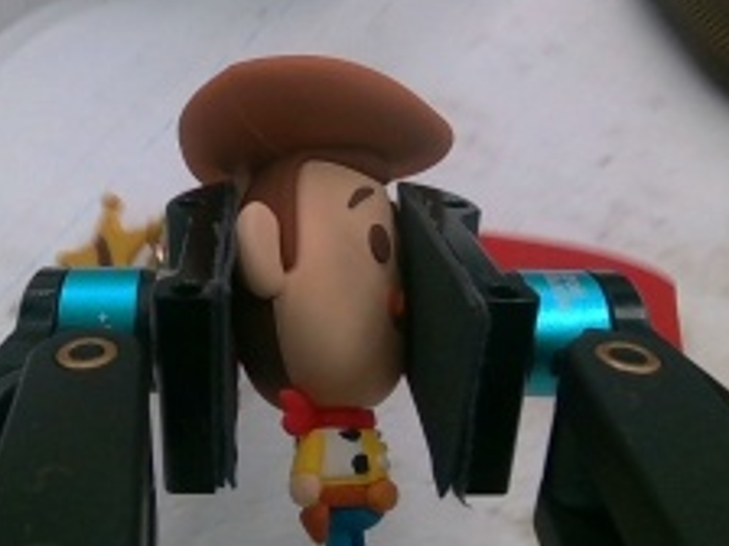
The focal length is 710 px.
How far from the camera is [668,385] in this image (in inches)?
2.88

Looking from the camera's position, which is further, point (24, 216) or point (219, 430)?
point (24, 216)

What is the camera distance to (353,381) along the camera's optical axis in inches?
3.32

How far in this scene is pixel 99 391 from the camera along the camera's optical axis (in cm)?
6.4

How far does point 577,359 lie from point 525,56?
16.4 cm

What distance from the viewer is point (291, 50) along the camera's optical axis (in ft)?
0.667

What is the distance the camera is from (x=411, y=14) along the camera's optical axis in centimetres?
22.3

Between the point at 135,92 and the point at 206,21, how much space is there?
37 mm

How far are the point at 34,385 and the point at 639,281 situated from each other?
14.7cm

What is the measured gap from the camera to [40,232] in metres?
0.154

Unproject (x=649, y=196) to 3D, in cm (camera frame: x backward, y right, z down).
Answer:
(-19.4, 7.2, -2.0)

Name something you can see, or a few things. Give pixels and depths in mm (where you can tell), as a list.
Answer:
- red strap (580, 258)
- gold star charm (109, 235): 155 mm

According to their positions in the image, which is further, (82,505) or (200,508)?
(200,508)

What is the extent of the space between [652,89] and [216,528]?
17.6 cm

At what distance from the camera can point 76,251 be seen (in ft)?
0.499

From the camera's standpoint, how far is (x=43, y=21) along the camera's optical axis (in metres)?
0.192

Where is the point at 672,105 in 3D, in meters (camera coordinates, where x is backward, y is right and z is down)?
(-0.217, 0.088, -0.049)
